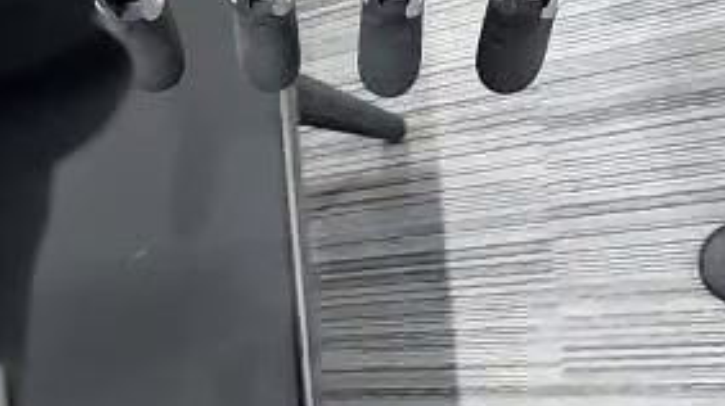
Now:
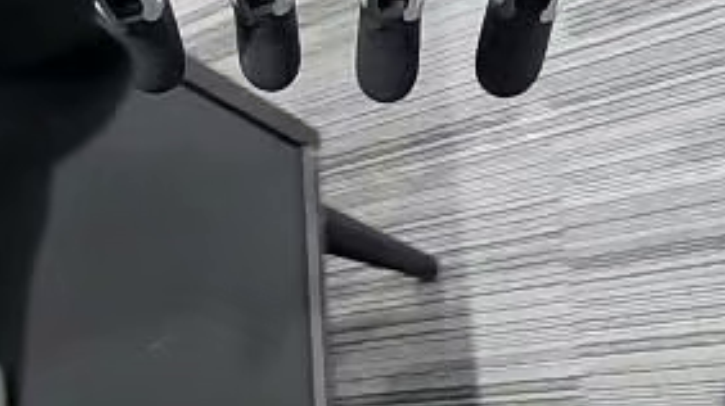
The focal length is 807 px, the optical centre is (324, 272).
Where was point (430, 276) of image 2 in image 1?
[397, 137]
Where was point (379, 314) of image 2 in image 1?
[343, 179]
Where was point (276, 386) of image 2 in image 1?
[251, 279]
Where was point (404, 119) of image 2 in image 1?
out of view
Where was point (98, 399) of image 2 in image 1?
[69, 323]
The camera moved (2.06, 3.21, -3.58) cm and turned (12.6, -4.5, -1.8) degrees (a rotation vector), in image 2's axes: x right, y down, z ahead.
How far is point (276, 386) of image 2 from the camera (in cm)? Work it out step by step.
Same point in image 1: (251, 279)
Lens distortion: small
Corrected for the turn = (251, 279) rotated by (-12.6, 4.5, 1.8) degrees = (311, 458)
Disparity in y = 458 − 386 = 72 px
Pixels from centre = 458 − 272 = 186 px
Depth = (focal length × move down − pixels from centre × move ahead) / disparity = (807 × 3.21 − 186 × (-3.58)) / 72 = (2590.47 − (-665.88)) / 72 = 3256.35 / 72 = 45.2 cm
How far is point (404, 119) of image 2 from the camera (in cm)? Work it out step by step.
Same point in image 1: out of view, so can't triangulate
Estimated depth ≈ 76.1 cm
